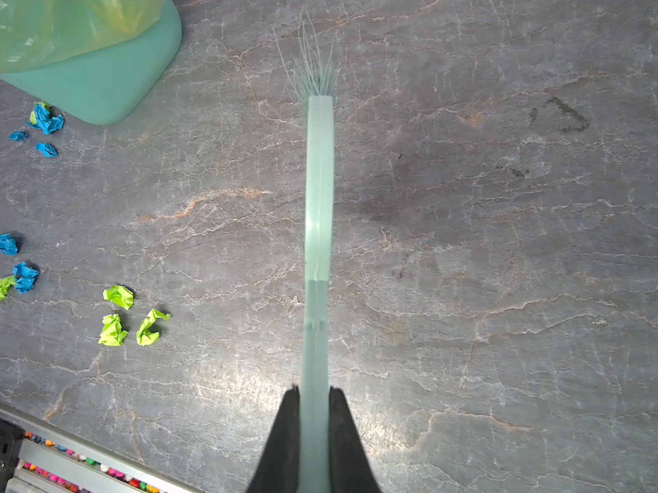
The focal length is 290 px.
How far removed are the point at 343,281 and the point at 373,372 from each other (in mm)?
86

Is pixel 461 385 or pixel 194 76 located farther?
pixel 194 76

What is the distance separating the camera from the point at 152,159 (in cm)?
34.7

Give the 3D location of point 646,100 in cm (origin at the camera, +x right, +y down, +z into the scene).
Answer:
(28.5, -12.4, 27.8)

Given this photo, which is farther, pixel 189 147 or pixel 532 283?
pixel 189 147

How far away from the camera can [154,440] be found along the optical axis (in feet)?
1.008

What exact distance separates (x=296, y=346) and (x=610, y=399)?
0.877 feet

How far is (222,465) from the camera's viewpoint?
294 mm

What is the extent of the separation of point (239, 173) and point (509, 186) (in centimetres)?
27.7

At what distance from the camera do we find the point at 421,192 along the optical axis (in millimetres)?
296

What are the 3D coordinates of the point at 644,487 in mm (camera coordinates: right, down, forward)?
(246, 177, 247)

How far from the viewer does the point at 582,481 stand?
253mm

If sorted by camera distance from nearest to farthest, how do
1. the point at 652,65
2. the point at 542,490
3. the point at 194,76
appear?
the point at 542,490, the point at 652,65, the point at 194,76

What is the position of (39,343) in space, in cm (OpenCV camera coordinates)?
(-36.3, 11.3, 34.3)

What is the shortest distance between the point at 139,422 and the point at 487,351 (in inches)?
14.41

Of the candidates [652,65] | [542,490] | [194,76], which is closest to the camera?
[542,490]

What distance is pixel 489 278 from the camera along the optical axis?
0.915 feet

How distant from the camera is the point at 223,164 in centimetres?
33.2

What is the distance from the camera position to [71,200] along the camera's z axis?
0.359 meters

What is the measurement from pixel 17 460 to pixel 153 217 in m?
0.319

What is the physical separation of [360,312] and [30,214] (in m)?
0.453

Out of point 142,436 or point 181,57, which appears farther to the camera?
point 181,57

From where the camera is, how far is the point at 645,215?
0.268 m
